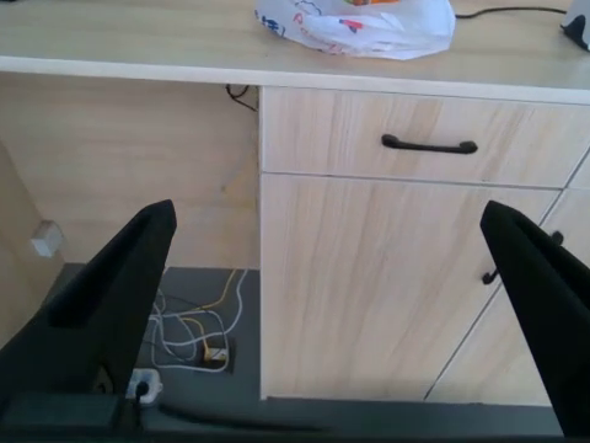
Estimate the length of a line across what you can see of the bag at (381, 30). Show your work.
Actual size ≈ 22.7 cm
Endpoints: (272, 30), (454, 30)
Apparent size = 454 - 272 = 182 px
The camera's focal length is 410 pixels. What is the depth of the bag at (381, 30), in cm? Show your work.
Depth = focal length × actual size / apparent size = 410 × 22.7 / 182 = 51.1 cm
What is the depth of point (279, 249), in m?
0.683
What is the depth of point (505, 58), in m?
0.555
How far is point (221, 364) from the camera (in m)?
1.184
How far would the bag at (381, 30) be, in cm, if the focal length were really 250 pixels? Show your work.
Depth = focal length × actual size / apparent size = 250 × 22.7 / 182 = 31.2 cm
